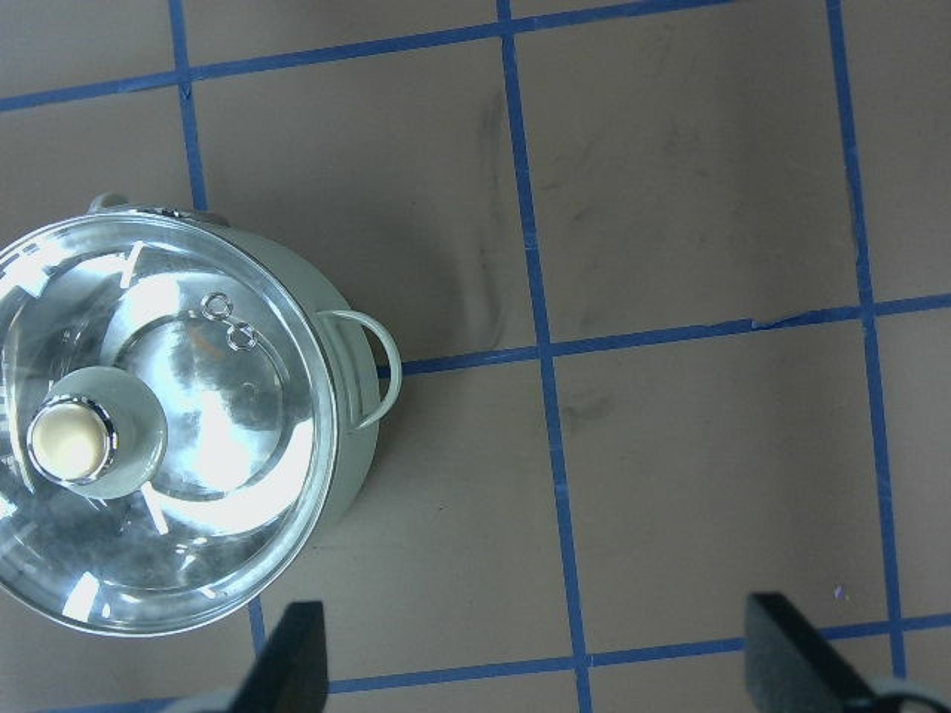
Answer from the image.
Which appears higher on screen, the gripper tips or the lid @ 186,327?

The lid @ 186,327.

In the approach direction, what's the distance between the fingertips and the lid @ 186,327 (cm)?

27.5 cm.

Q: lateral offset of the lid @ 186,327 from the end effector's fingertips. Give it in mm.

Left 195 mm.

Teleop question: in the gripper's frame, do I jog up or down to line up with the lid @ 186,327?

Up.

